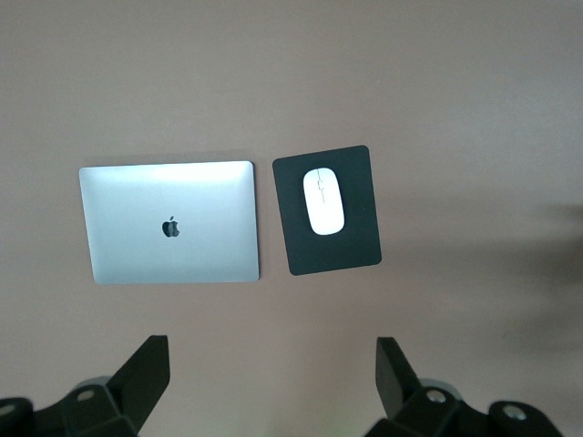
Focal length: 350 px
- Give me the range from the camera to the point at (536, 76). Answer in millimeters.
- about 566 millimeters
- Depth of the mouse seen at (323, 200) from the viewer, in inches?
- about 23.1 inches
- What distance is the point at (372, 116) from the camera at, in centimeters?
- about 58.5 centimeters
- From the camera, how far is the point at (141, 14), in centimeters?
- about 57.0 centimeters
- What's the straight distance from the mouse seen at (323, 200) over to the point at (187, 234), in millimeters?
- about 246 millimeters
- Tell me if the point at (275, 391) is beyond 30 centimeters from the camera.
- yes
